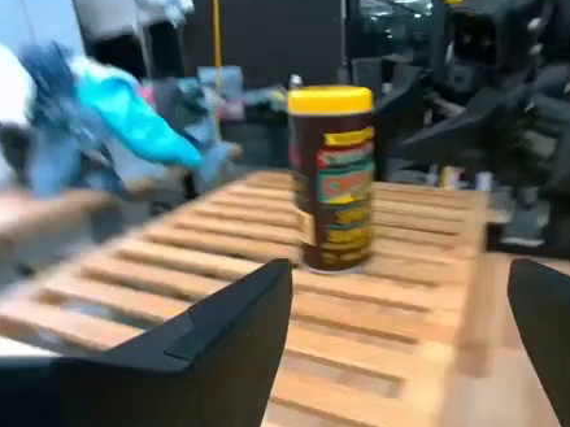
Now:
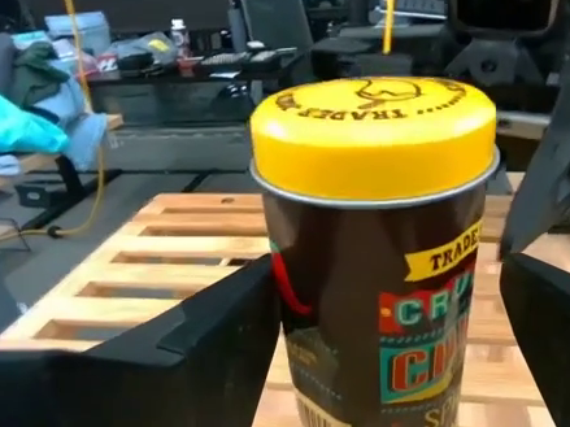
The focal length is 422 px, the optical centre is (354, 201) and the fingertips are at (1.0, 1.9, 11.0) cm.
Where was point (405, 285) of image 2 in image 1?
[325, 146]
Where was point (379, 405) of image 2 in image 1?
[319, 203]
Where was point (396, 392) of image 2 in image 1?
[325, 196]
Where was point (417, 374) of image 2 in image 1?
[333, 189]
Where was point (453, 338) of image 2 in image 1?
[353, 178]
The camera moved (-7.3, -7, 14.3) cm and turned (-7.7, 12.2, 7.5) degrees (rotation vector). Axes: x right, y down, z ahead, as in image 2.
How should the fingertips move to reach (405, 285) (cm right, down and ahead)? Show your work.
Same point in image 1: (325, 146)
Lens distortion: small
Without the rotation = (325, 146) rotated by (7.7, -12.2, -7.5) degrees = (219, 94)
Disparity in y = 94 - 285 = -191 px
Pixels from centre = 94 - 201 = -107 px
Depth = (focal length · move down - pixels from centre · move ahead) / disparity = (422 · (-7) - (-107) · 14.3) / (-191) = (-2954 - (-1530.1)) / (-191) = -1423.9 / (-191) = 7.5 cm
Right of the camera = (x - centre x) · depth / focal length = (405 - 354) · 7.5 / 422 = 0.9 cm
Down from the camera = (y - centre y) · depth / focal length = (285 - 201) · 7.5 / 422 = 1.5 cm
From the fingertips = (right, down, depth) - fingertips = (0.9, 1.5, 7.5) - (1.0, 1.9, 11.0) = (-0.1, -0.4, -3.5) cm
Between the fingers? maybe
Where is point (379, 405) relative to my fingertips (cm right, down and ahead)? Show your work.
Same point in image 1: (319, 203)
Lens distortion: small
Without the rotation = (319, 203) rotated by (7.7, -12.2, -7.5) degrees = (222, 156)
Disparity in y = 156 - 405 = -249 px
Pixels from centre = 156 - 201 = -45 px
Depth = (focal length · move down - pixels from centre · move ahead) / disparity = (422 · (-7) - (-45) · 14.3) / (-249) = (-2954 - (-643.5)) / (-249) = -2310.5 / (-249) = 9.3 cm
Right of the camera = (x - centre x) · depth / focal length = (379 - 354) · 9.3 / 422 = 0.6 cm
Down from the camera = (y - centre y) · depth / focal length = (405 - 201) · 9.3 / 422 = 4.5 cm
From the fingertips = (right, down, depth) - fingertips = (0.6, 4.5, 9.3) - (1.0, 1.9, 11.0) = (-0.4, 2.6, -1.7) cm
Between the fingers? no
